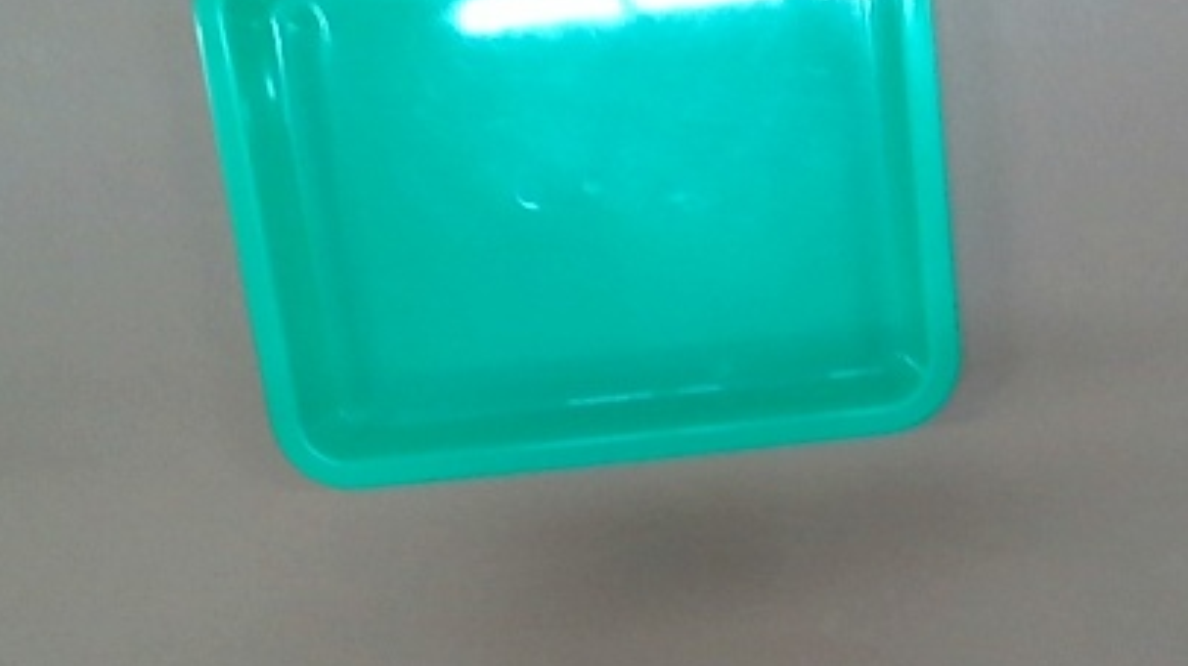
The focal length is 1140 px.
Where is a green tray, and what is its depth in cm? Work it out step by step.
Location: (585, 162)
Endpoints: (233, 214), (938, 137)
Size in the image = √((938 - 233)² + (214 - 137)²) = 709 px
Real size ≈ 32.7 cm
Depth = focal length × real size / size in the image = 1140 × 32.7 / 709 = 52.6 cm
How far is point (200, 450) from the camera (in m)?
0.575
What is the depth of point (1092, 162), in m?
0.549
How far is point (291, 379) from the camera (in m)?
0.535
